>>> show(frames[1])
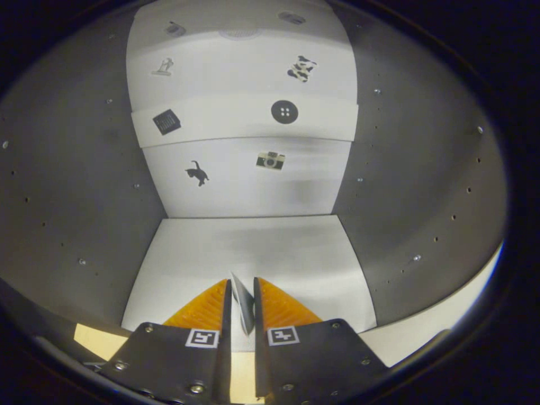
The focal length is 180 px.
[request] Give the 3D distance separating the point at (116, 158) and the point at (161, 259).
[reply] 0.182 m
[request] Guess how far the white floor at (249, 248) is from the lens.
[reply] 0.265 m
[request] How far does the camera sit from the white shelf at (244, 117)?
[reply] 0.232 m
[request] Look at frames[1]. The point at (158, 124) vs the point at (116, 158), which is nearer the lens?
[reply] The point at (116, 158)
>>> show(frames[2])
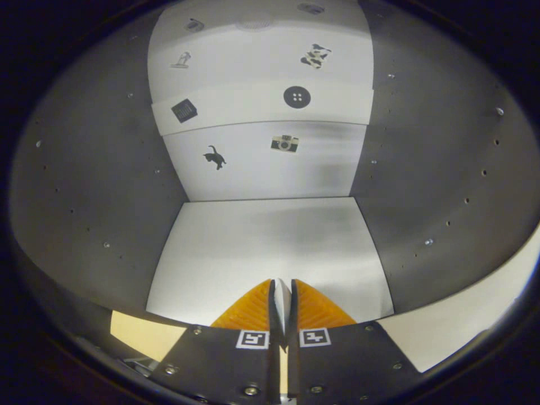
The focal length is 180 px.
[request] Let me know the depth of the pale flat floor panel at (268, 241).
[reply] 0.264 m
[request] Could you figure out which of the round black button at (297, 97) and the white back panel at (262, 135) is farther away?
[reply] The white back panel
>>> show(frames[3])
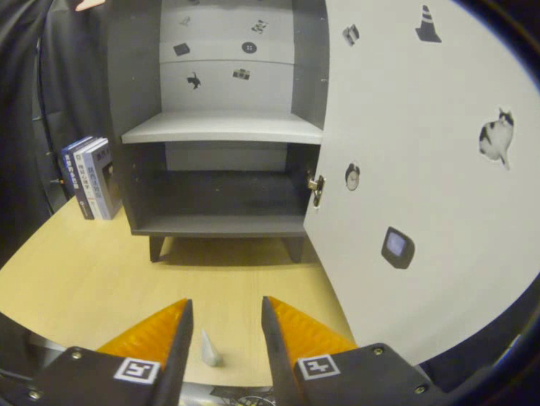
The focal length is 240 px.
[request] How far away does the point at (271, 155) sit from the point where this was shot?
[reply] 0.672 m
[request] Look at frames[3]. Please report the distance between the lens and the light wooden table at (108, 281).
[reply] 0.377 m
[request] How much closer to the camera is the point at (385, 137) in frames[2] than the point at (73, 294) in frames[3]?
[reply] 0.122 m
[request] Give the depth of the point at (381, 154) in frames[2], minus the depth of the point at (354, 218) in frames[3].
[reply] -0.068 m
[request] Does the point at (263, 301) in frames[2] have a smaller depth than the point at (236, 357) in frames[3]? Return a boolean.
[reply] True
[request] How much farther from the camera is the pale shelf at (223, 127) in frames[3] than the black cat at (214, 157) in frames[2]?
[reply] 0.058 m
